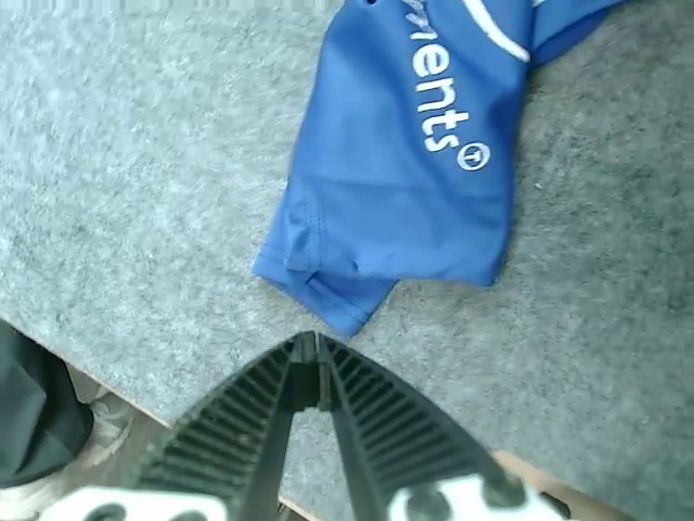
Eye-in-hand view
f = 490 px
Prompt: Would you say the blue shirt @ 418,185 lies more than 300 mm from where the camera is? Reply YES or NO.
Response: NO.

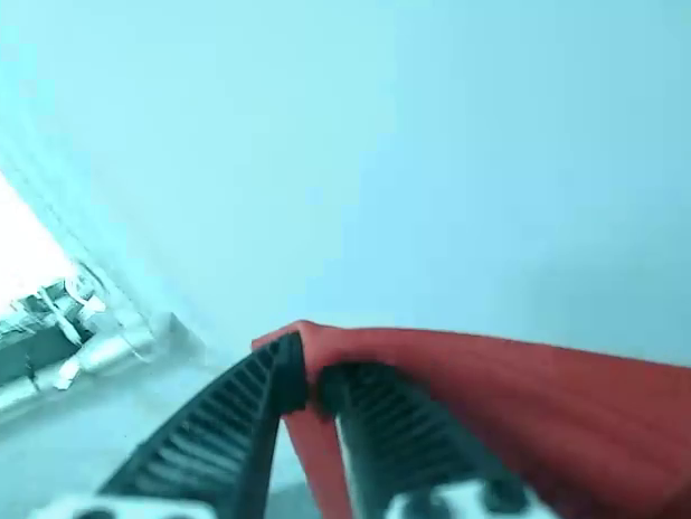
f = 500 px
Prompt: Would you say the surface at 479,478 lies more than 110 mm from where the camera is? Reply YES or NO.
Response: NO.

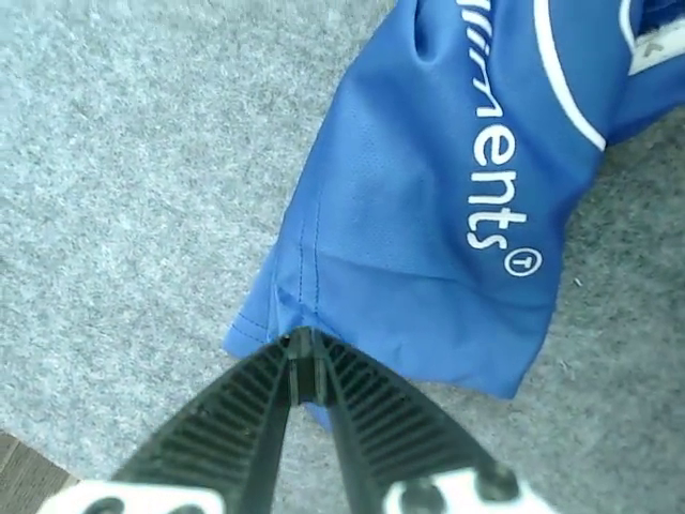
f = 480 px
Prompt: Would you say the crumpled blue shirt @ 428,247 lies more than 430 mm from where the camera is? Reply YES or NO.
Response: NO.

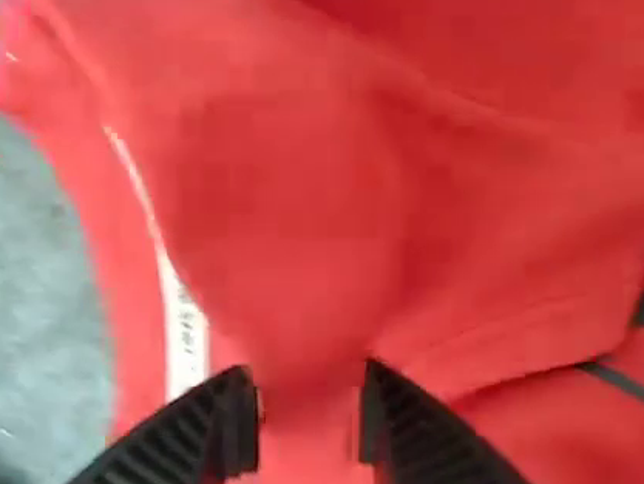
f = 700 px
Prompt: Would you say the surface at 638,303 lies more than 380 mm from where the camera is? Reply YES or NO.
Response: NO.

